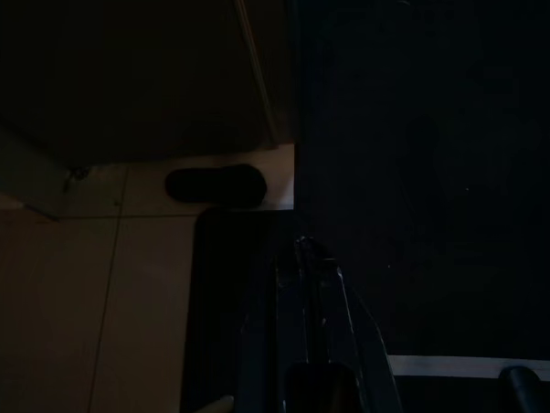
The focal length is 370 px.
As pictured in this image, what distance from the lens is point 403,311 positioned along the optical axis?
25.46 inches

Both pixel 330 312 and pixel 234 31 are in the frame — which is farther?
pixel 234 31

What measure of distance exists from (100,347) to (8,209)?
1.207 feet

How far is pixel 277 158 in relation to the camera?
78.8 cm

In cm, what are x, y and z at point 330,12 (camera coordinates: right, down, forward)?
(13.6, -47.8, 92.1)

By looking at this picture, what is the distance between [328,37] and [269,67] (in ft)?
1.397

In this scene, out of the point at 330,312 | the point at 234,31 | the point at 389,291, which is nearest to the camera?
the point at 330,312

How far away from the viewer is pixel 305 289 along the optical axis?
0.077 metres

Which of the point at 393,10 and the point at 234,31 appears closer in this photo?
the point at 234,31

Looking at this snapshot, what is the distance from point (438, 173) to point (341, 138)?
20.5 cm

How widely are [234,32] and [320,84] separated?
0.397 metres

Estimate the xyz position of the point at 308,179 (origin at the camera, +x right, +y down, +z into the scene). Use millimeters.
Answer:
(67, -54, 760)

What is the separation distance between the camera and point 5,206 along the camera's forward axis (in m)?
0.784

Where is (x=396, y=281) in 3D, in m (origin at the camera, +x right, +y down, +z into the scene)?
(0.218, 0.135, 0.664)

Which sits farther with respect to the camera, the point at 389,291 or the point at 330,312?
the point at 389,291

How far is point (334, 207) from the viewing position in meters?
0.730

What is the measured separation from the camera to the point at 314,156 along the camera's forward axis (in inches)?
30.59

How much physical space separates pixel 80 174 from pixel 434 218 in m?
0.777

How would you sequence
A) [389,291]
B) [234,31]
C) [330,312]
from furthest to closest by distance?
[389,291] → [234,31] → [330,312]

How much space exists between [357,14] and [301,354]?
998 millimetres

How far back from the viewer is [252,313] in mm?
84

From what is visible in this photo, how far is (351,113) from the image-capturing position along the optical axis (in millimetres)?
804

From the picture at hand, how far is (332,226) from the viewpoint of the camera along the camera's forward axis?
0.718 meters
